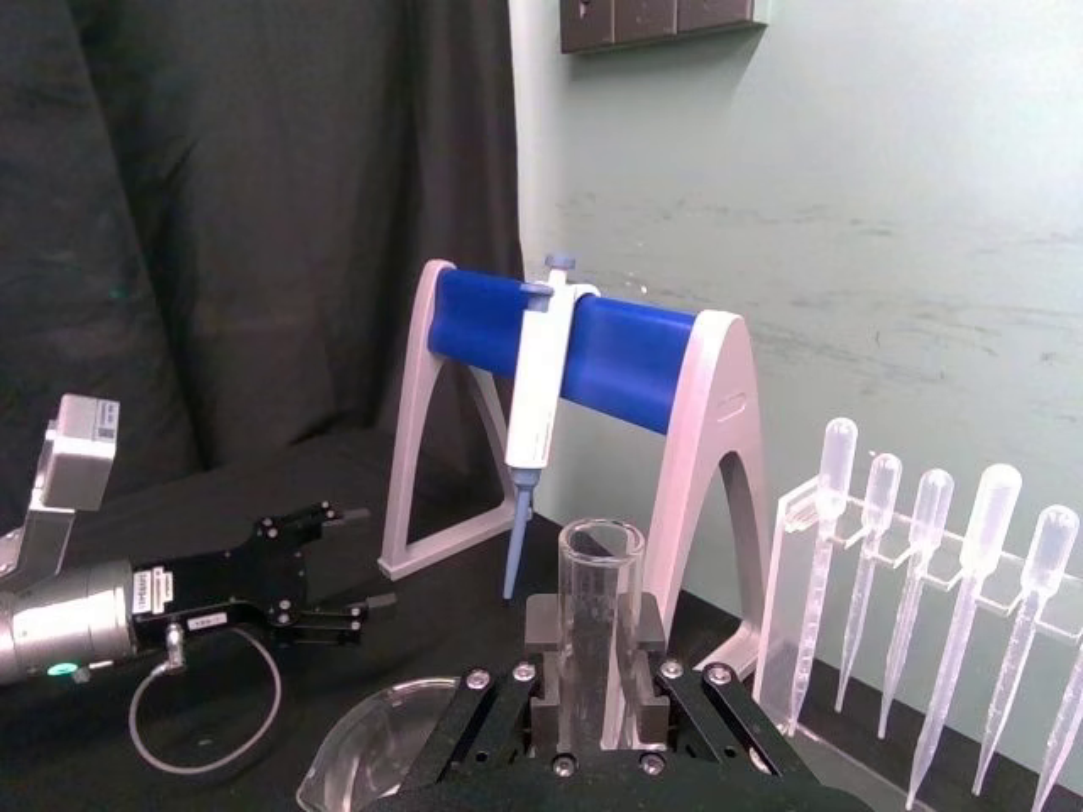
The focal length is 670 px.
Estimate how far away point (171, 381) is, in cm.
75.6
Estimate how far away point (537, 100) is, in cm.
91.0
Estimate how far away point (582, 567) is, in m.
0.14
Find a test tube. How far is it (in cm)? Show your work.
Position in the image: (606, 633)
Edge pixels: (560, 636), (635, 636)
Apparent size = 635 − 560 = 75 px
True size ≈ 1.6 cm
Depth = focal length × true size ÷ apparent size = 670 × 1.6 ÷ 75 = 14.3 cm
